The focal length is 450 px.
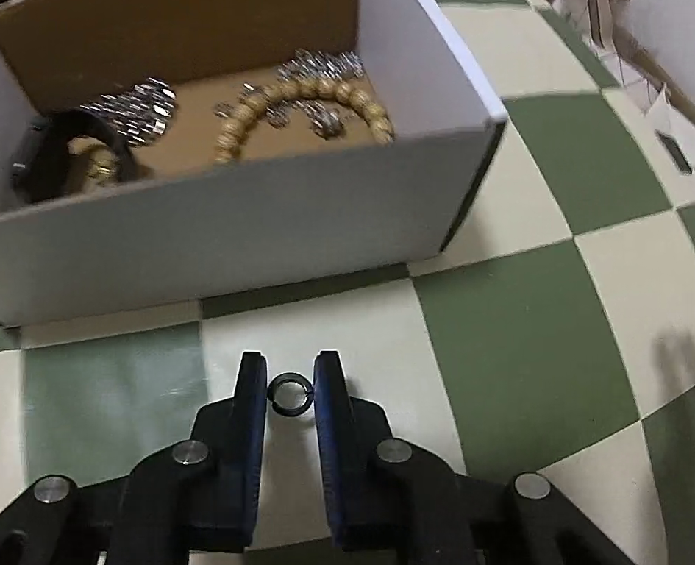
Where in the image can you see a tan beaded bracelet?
(306, 112)

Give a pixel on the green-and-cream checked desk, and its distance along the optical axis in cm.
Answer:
(504, 373), 14.8 cm

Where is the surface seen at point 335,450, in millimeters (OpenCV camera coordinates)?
(-2, 32, 82)

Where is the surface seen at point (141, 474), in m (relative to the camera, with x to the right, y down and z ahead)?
(-0.035, 0.035, 0.069)

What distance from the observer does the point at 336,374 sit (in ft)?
0.357

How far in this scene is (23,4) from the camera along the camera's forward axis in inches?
4.89

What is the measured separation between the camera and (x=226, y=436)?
8.4 cm

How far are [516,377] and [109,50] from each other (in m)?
0.214

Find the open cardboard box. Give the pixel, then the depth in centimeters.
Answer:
(137,248), 11.1 centimeters

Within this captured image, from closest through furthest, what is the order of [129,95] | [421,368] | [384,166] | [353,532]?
[353,532] < [384,166] < [421,368] < [129,95]

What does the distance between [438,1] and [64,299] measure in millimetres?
255

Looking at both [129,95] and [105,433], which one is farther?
[129,95]

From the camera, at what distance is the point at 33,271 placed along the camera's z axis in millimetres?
107

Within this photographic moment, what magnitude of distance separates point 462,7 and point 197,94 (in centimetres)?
16.8

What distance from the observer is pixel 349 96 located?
184mm

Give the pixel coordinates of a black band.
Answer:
(70, 152)

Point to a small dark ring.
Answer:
[287,395]

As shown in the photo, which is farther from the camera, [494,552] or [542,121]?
[542,121]

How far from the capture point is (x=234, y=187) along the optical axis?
0.098 m

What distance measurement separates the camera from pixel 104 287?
0.413ft

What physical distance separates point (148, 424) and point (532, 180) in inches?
6.99

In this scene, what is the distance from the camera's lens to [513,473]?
0.441ft
